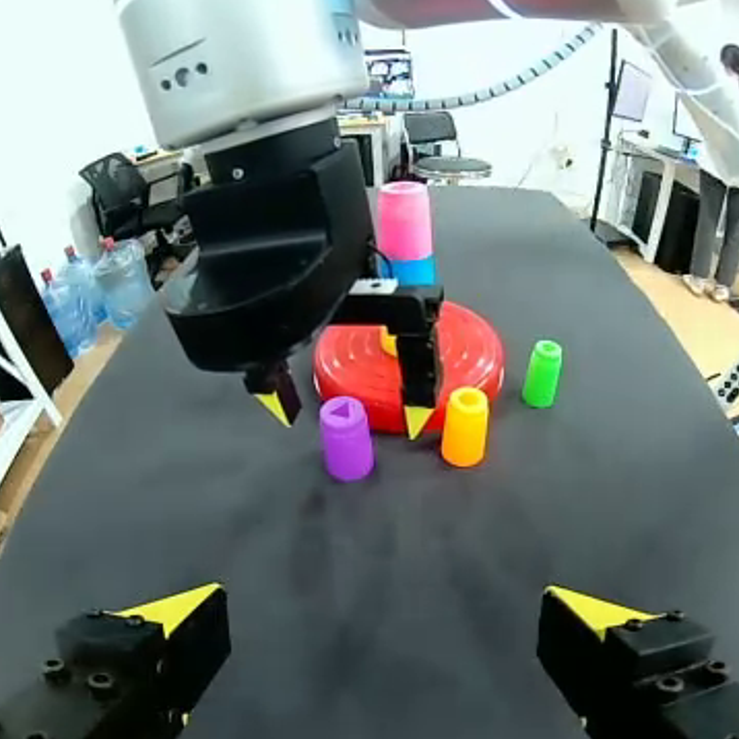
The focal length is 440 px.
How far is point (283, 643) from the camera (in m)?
0.231
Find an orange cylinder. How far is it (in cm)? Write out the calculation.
Location: (469, 405)
Opposite edges: (461, 467), (470, 389)
Size in the image = sqrt((470 - 461)**2 + (467 - 389)**2) = 79 px
True size ~ 5.7 cm
Distance from the camera = focal length * true size / size in the image = 440 * 5.7 / 79 = 31.7 cm
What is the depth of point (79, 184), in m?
1.833
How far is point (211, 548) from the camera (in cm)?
27.7
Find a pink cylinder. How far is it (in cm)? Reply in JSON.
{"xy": [405, 238], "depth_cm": 29.6}
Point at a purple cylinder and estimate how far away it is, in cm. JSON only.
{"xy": [345, 426], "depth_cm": 28.0}
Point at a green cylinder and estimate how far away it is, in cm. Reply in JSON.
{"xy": [548, 354], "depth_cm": 31.9}
